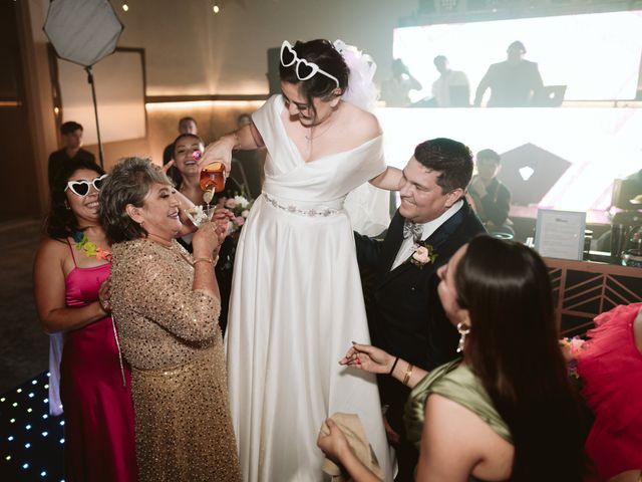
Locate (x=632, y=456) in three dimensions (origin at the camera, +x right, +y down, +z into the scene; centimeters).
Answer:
(123, 85, 189)

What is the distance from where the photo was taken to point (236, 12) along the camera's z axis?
9.04m

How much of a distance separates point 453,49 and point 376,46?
168 centimetres

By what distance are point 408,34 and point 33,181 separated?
6.30 m

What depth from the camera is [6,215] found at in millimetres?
8086

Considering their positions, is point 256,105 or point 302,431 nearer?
point 302,431

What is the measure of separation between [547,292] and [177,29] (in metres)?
9.14

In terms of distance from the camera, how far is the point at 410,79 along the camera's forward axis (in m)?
7.00

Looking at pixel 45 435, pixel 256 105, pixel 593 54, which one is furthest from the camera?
pixel 256 105

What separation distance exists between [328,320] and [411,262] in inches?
16.7

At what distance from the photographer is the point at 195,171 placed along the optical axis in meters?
3.51

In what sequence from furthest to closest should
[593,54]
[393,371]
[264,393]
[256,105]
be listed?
[256,105] → [593,54] → [264,393] → [393,371]

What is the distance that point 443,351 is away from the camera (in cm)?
191

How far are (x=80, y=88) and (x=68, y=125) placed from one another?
6.26 feet

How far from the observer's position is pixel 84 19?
5207mm

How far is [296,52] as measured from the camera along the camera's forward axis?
5.50ft

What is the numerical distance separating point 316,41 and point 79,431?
6.13ft

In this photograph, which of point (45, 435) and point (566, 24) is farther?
point (566, 24)

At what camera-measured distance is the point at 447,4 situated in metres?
6.68

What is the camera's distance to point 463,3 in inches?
271

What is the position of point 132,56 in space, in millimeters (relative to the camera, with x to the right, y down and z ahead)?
(-3132, -3065, 7957)

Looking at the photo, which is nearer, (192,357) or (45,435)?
(192,357)

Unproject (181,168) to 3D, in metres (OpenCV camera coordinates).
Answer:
(-1.06, -0.55, 3.60)
